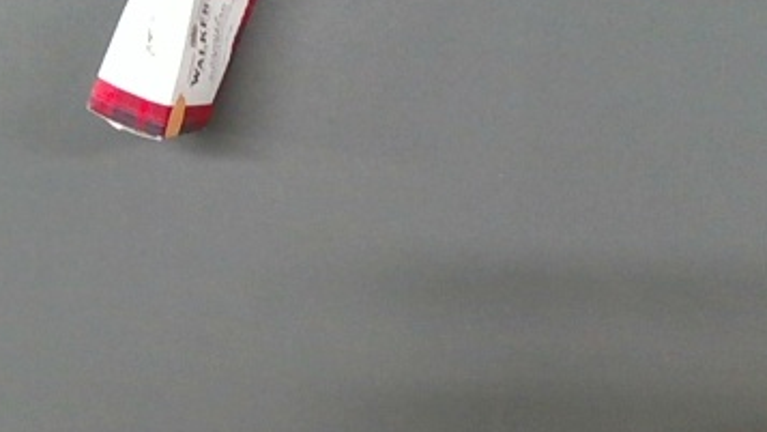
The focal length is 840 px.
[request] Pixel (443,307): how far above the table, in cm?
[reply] 0.0
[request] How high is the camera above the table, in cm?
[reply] 53.0
